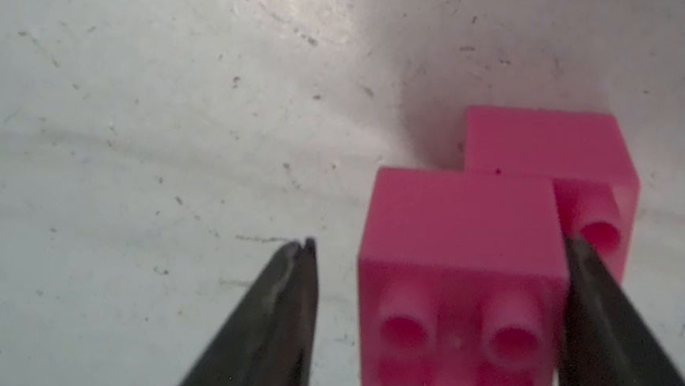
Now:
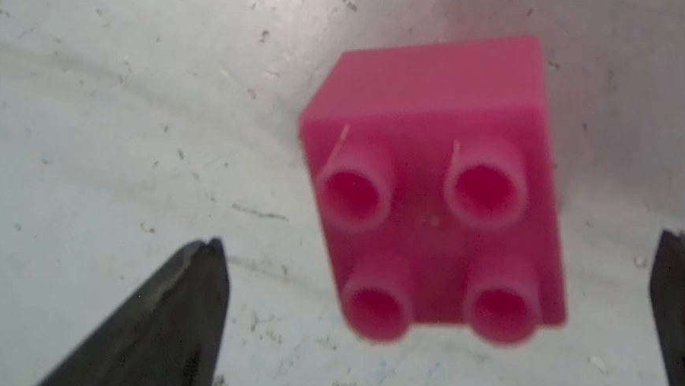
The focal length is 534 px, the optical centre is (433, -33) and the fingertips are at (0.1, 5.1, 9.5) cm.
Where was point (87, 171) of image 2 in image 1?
[94, 231]
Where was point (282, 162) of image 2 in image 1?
[275, 190]
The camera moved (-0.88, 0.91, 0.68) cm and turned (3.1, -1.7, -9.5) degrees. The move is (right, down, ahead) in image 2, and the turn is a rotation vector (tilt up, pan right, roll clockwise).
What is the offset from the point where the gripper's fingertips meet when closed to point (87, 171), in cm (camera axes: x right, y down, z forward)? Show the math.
In image 1: (94, 231)
Lens distortion: small, but non-square pixels can throw off triangulation
Depth by eye ~ 12.6 cm
Right of the camera ~ -8.2 cm
Down from the camera ~ 4.5 cm
From the fingertips = (right, down, depth) - fingertips = (-8.2, 4.5, 12.6) - (0.1, 5.1, 9.5) = (-8.3, -0.6, 3.1) cm
Would the fingertips close on that exact spot? no
